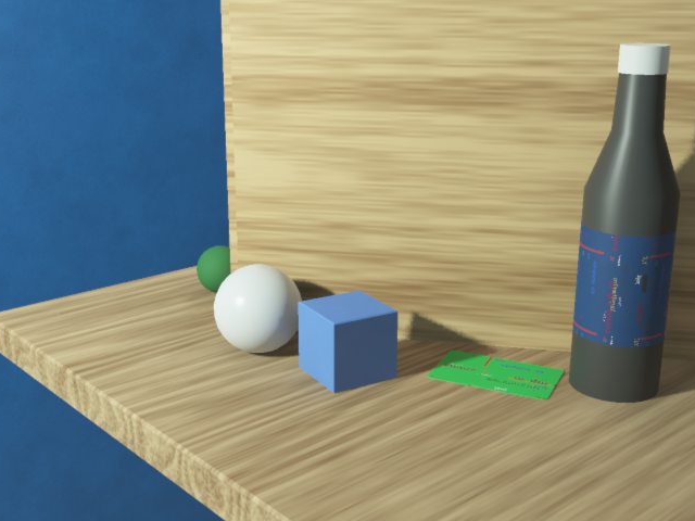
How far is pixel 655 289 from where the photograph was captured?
1.938ft

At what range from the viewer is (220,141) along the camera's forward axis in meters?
1.291

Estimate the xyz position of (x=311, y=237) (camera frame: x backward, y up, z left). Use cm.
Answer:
(-70.8, 1.8, 2.8)

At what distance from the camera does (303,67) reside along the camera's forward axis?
0.671 m

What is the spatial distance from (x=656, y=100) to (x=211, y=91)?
80.3cm

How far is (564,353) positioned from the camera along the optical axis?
692 mm

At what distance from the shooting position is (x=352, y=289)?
28.11 inches

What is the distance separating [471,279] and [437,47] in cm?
17.5

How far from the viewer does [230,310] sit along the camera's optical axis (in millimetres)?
658

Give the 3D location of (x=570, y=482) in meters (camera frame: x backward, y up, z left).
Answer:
(-0.514, -0.125, -0.125)

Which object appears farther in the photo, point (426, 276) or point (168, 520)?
point (168, 520)

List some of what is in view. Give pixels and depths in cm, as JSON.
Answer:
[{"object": "ball", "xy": [257, 308], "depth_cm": 65.3}, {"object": "card", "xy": [497, 375], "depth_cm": 65.1}, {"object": "cube", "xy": [348, 340], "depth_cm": 61.6}]

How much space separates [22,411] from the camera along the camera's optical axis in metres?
1.175

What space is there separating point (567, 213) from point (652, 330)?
0.111 meters

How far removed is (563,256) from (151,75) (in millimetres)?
708

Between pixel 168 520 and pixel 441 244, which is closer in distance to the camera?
pixel 441 244

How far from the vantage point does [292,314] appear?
0.667m
